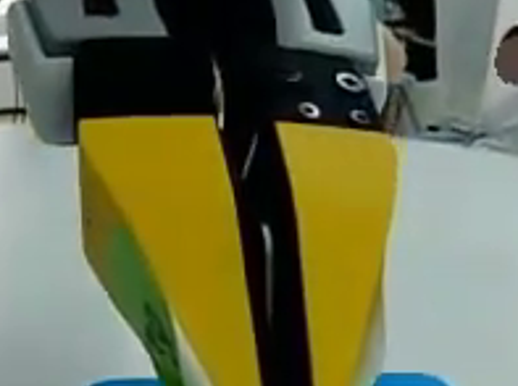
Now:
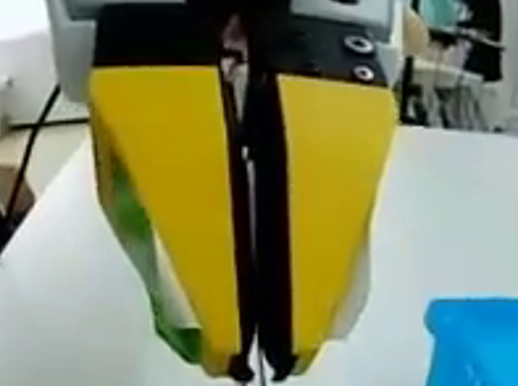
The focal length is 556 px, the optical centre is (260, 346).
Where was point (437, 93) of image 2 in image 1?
hidden
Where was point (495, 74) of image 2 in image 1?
[429, 74]
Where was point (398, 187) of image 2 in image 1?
hidden
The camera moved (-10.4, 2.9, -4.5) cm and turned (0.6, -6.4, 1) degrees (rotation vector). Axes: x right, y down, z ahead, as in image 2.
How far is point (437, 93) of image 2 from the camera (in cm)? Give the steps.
Same point in image 1: hidden, so can't triangulate
Estimated depth ~ 218.9 cm
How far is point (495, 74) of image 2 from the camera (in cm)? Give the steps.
Same point in image 1: (429, 74)
Lens distortion: too large to triangulate
Estimated depth ~ 215.3 cm
